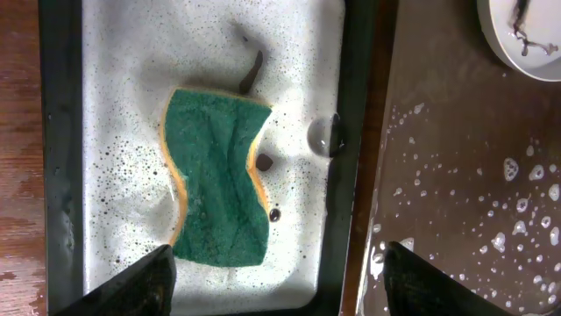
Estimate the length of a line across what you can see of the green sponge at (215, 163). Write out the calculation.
Actual span ≈ 11.3 cm
Edges: (213, 265), (217, 91)
Span in the image = √((217 − 213)² + (265 − 91)²) = 174 px
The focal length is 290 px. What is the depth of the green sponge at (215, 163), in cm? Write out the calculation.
Depth = focal length × actual span / span in the image = 290 × 11.3 / 174 = 18.8 cm
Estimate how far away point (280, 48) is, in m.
0.208
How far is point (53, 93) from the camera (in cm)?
15.4
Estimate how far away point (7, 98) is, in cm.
17.7
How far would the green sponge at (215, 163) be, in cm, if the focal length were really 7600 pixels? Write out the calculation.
Depth = focal length × actual span / span in the image = 7600 × 11.3 / 174 = 493.6 cm
